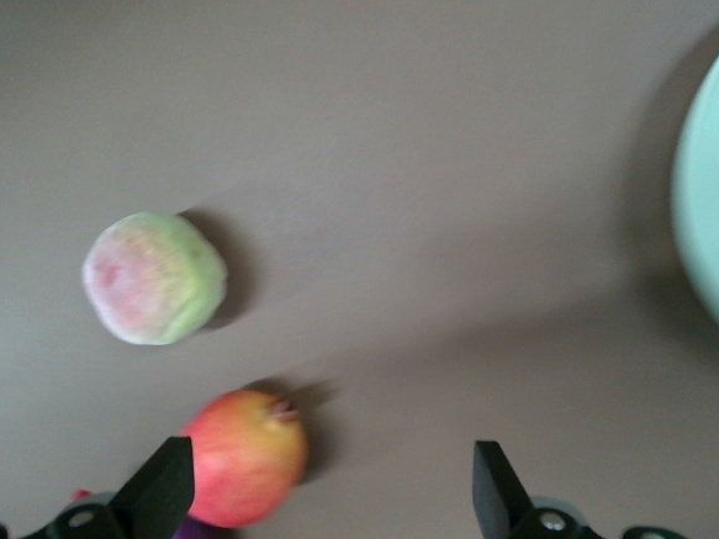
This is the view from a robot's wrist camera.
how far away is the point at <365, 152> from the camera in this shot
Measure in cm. approximately 29.3 centimetres
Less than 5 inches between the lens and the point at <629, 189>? no
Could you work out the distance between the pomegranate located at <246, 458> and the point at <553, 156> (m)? approximately 0.245 metres
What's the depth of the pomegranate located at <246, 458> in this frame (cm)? approximately 26.5 centimetres
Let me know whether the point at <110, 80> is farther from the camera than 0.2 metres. yes
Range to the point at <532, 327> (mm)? approximately 288 millimetres
